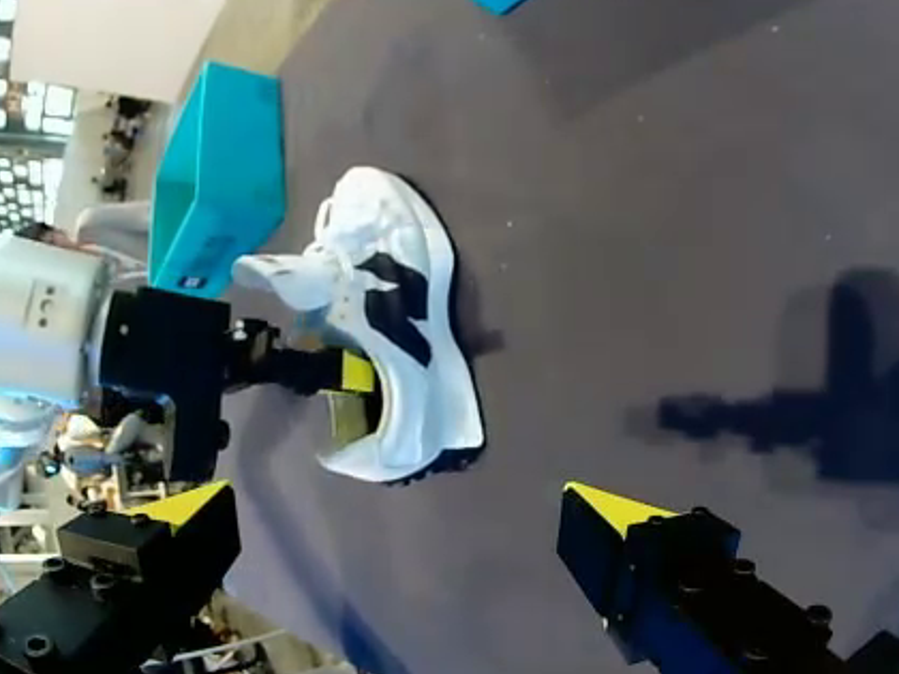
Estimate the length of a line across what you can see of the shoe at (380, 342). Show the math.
Real size ≈ 22.4 cm
Opposite edges: (319, 211), (436, 459)
Apparent size = √((436 - 319)² + (459 - 211)²) = 274 px
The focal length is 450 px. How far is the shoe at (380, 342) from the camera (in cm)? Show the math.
Depth = focal length × real size / apparent size = 450 × 22.4 / 274 = 36.8 cm
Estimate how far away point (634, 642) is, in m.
0.062
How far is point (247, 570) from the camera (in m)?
0.760
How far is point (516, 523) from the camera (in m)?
0.321
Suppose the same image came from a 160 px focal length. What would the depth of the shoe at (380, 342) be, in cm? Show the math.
Depth = focal length × real size / apparent size = 160 × 22.4 / 274 = 13.1 cm
